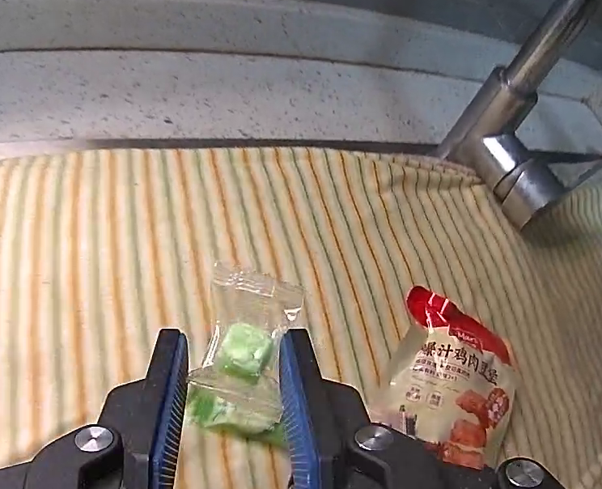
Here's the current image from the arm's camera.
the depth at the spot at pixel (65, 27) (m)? About 0.298 m
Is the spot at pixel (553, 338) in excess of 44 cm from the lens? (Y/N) N
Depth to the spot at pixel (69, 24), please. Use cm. About 29.8 cm
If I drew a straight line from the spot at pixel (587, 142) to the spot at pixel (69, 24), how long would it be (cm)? About 53.4 cm
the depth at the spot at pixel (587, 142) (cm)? About 49.6 cm
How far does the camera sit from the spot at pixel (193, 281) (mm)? About 218 mm
